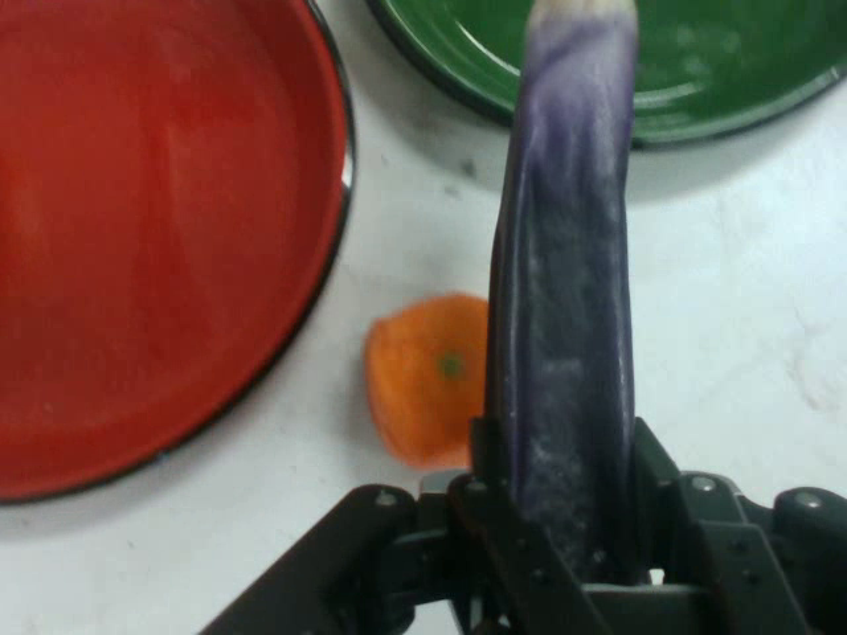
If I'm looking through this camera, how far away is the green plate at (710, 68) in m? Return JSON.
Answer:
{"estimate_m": 0.313}
